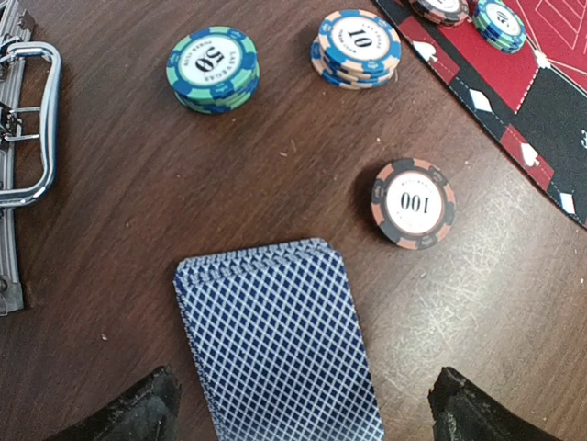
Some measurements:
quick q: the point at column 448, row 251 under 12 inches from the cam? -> yes
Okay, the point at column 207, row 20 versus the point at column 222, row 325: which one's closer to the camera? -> point at column 222, row 325
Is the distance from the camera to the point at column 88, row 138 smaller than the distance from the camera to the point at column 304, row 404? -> no
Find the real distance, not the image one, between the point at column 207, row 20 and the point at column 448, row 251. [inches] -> 7
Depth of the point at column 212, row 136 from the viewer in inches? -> 5
